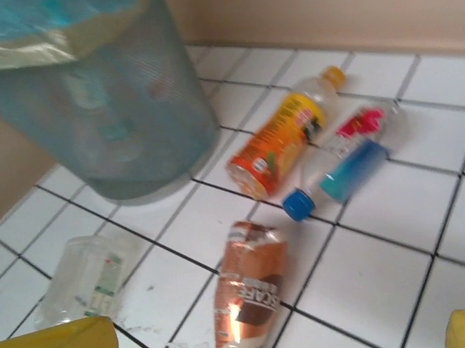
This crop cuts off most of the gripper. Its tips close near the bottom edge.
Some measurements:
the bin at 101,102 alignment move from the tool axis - left by 16.9 cm / up by 1.9 cm
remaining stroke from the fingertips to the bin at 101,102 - 26.9 cm
